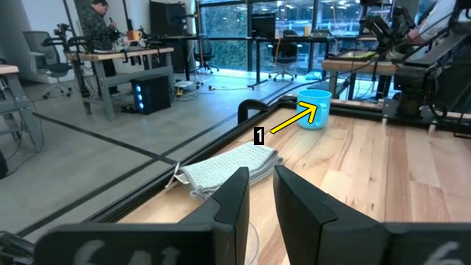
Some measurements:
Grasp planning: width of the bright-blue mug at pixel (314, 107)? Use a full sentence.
To fit around the bright-blue mug at pixel (314, 107), the fingers should spread 8.0 cm.

